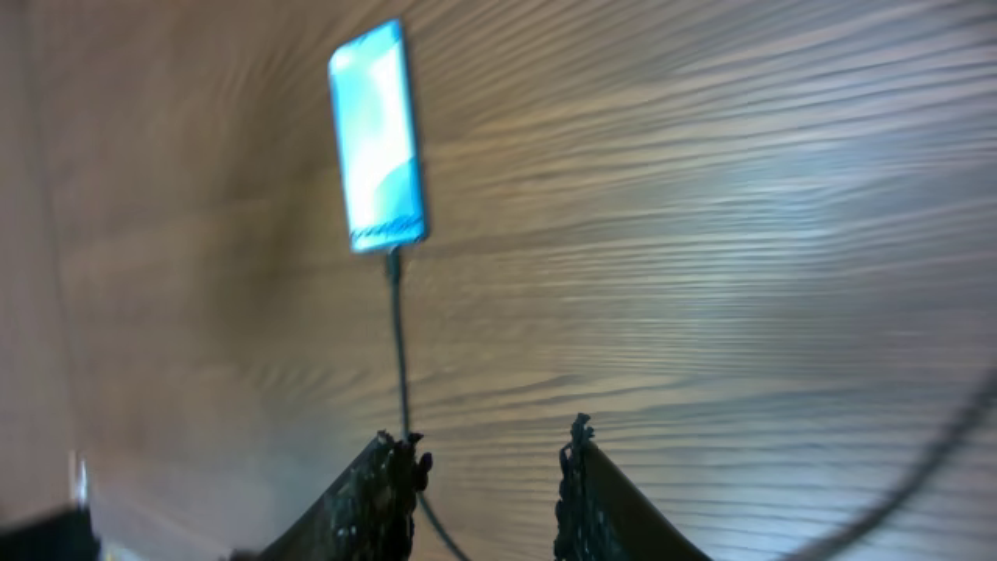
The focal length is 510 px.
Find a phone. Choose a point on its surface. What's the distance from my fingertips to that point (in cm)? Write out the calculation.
Where the fingertips would meet: pixel (492, 464), depth ≈ 9.5 cm
Phone: pixel (368, 75), depth ≈ 37.1 cm
Ahead = object depth − fingertip depth = 37.1 − 9.5 = 27.6 cm
Right of the fingertips ≈ -9.2 cm
Down from the fingertips ≈ -18.4 cm
Total distance = √(ahead² + right² + down²) = √(27.6² + (-9.2)² + (-18.4)²) = 34.4 cm
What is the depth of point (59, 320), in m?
0.76
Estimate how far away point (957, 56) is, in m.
0.21
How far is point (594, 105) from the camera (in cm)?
29.1
